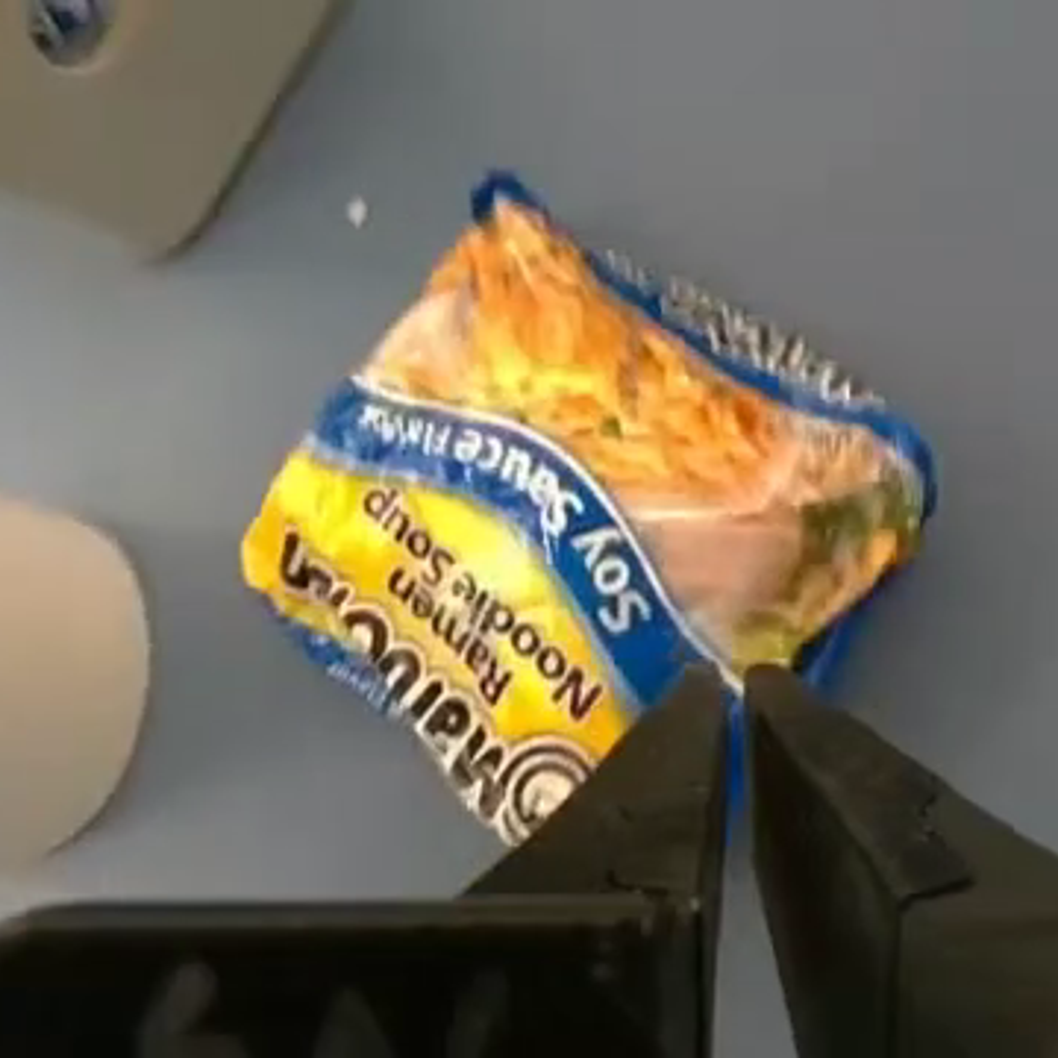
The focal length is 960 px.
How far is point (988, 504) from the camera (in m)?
0.19
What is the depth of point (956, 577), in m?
0.19
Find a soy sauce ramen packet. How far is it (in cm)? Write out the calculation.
Pixel: (601, 489)
Edge pixels: (424, 745), (738, 309)
Apparent size = √((738 - 424)² + (745 - 309)²) = 537 px
Real size ≈ 10.2 cm
Distance = focal length × real size / apparent size = 960 × 10.2 / 537 = 18.2 cm
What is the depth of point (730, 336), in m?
0.18
